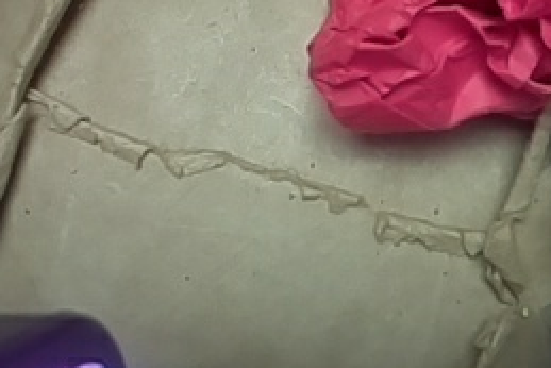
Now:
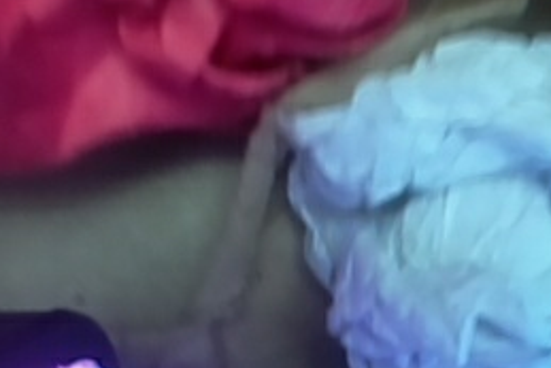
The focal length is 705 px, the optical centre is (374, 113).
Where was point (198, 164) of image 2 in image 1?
[497, 138]
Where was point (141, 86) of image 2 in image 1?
[492, 88]
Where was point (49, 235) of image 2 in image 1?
[418, 173]
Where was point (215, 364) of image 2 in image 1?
[507, 248]
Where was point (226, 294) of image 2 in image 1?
[515, 208]
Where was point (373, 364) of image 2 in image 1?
out of view
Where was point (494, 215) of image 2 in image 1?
out of view
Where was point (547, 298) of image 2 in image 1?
out of view
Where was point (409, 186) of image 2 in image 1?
out of view
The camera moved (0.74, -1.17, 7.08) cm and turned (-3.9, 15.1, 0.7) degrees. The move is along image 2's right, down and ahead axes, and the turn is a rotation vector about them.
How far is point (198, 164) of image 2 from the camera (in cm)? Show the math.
Match in image 1: (497, 138)
Lens distortion: small
Without the rotation = (497, 138) rotated by (3.9, -15.1, -0.7) degrees = (310, 89)
Disparity in x = 310 - 198 = 112 px
Pixels from centre = 310 - 374 = -64 px
Depth = (focal length · move right - pixels from centre · move ahead) / disparity = (705 · 0.74 - (-64) · 7.08) / 112 = (521.7 - (-453.12)) / 112 = 974.82 / 112 = 8.7 cm
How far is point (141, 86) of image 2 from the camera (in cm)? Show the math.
Match in image 1: (492, 88)
Lens distortion: small
Without the rotation = (492, 88) rotated by (3.9, -15.1, -0.7) degrees = (304, 40)
Disparity in x = 304 - 141 = 163 px
Pixels from centre = 304 - 374 = -70 px
Depth = (focal length · move right - pixels from centre · move ahead) / disparity = (705 · 0.74 - (-70) · 7.08) / 163 = (521.7 - (-495.6)) / 163 = 1017.3 / 163 = 6.2 cm
